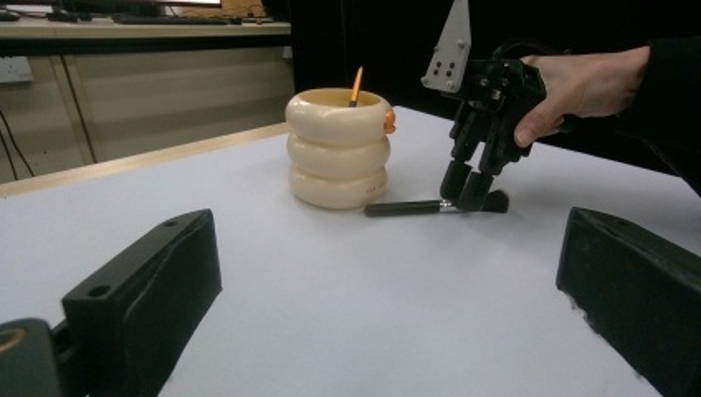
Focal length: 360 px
Which is further off, the spot at pixel column 356, row 338 or the spot at pixel column 93, row 76? Reply in plain English.
Answer:
That's the spot at pixel column 93, row 76.
Could you figure out which of the spot at pixel column 543, row 277 and the spot at pixel column 76, row 83 is farther away? Reply in plain English.
Answer:
The spot at pixel column 76, row 83 is further.
closer to camera: the spot at pixel column 33, row 35 or the spot at pixel column 510, row 272? Reply in plain English.
Answer:
I'd say the spot at pixel column 510, row 272.
How far does the spot at pixel column 543, row 277 sit from the spot at pixel column 510, row 272? Reply in plain English.
Answer:
I'd say 2.5 centimetres.
Find the real distance, not the image one, between the spot at pixel column 356, row 338 and the spot at pixel column 197, row 129. Reply in plain English.
Answer:
About 158.5 centimetres.
